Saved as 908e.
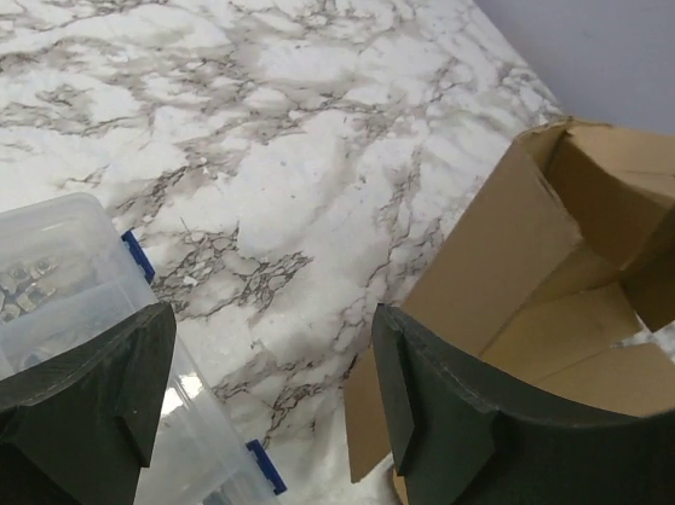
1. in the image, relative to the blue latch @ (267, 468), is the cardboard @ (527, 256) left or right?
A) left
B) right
B) right
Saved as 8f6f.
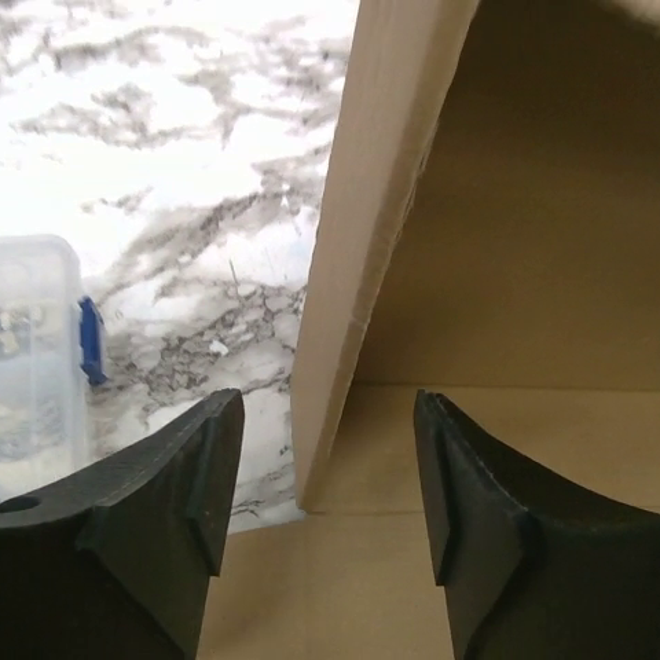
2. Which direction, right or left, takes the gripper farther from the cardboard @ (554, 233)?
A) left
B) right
A) left
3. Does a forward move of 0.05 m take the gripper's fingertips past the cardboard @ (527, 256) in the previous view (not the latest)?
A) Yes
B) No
A) Yes
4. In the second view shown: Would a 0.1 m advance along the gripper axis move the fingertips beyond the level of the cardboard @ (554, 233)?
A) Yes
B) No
A) Yes
